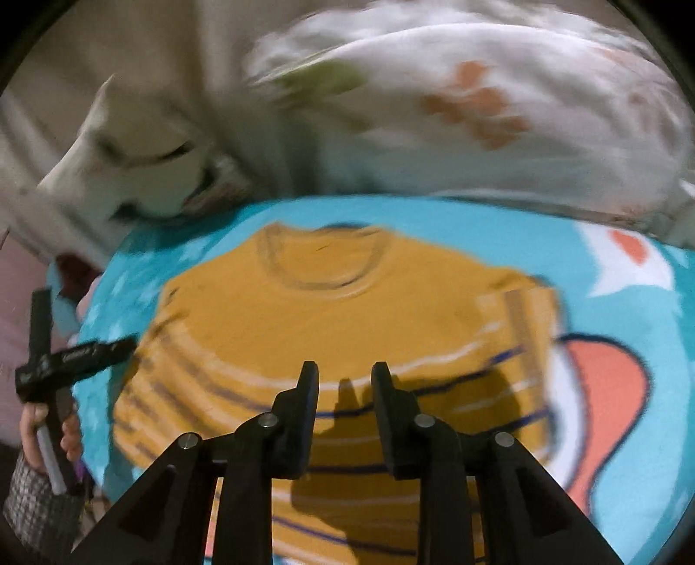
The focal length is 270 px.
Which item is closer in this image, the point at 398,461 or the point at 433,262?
the point at 398,461

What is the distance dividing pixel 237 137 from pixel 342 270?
23.5cm

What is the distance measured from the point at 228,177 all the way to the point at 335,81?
0.729ft

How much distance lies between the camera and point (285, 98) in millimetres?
186

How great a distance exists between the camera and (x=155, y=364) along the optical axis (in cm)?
22.4

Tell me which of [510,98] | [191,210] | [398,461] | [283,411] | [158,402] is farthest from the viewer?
[191,210]

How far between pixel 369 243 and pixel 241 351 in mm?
146

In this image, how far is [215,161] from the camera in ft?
0.951

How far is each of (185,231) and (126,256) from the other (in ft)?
0.737

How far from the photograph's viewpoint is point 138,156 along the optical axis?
0.635ft

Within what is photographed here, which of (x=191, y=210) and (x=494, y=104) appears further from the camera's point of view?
(x=191, y=210)

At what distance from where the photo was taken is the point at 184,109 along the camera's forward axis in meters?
0.217

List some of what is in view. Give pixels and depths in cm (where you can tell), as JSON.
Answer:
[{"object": "shirt", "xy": [330, 313], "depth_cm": 20.8}, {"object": "grey patterned sleeve", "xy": [35, 513]}, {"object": "flowered pillow", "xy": [500, 109], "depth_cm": 13.0}]

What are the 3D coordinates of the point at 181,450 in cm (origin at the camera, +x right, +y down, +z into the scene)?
(-4.9, 4.6, 6.0)

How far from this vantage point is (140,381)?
0.218 metres

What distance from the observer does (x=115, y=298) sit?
0.371 metres

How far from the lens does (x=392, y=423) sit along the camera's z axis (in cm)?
8.0

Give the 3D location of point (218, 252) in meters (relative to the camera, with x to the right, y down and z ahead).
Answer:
(-0.161, -0.058, 0.314)
